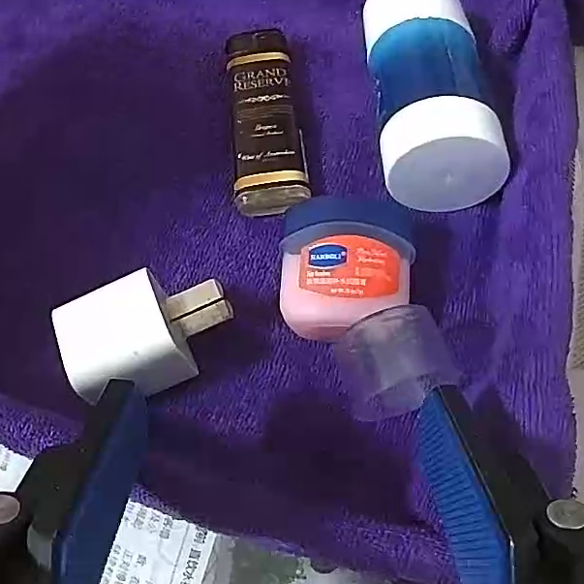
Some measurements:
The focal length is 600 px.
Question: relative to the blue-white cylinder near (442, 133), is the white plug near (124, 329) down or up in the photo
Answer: down

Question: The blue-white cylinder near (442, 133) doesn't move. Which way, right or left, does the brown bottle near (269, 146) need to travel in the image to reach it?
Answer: right

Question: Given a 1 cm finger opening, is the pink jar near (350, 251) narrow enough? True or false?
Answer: false

